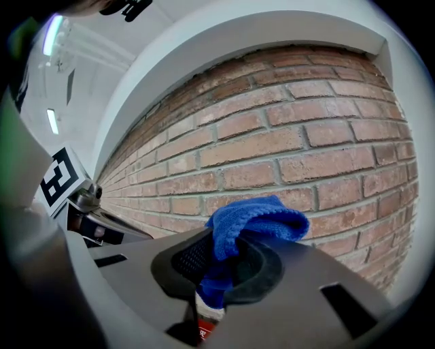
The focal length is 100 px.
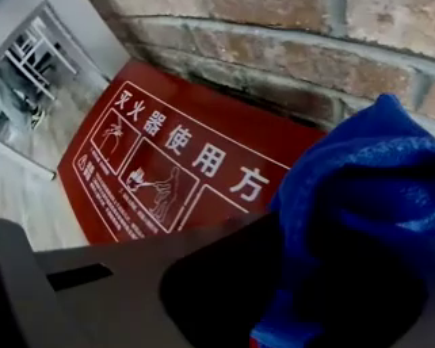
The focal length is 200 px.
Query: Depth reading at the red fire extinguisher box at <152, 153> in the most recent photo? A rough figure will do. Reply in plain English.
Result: Approximately 0.20 meters.
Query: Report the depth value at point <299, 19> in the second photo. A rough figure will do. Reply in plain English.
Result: Estimated at 0.10 meters.
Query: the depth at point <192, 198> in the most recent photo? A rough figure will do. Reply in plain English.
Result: Point <192, 198> in the most recent photo sits about 0.16 meters away.
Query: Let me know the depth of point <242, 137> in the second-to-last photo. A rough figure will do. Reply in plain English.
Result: Somewhere near 0.21 meters.
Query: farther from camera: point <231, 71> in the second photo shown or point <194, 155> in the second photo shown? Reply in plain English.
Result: Point <231, 71> in the second photo shown lies farther out.
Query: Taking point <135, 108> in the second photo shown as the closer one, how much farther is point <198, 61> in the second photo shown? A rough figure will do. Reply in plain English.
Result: Roughly 0.04 meters.
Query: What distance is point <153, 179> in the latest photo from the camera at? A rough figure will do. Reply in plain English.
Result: I'd say 0.19 meters.
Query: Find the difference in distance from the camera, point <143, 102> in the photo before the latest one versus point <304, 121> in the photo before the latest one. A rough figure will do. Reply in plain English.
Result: Estimated 0.15 meters.
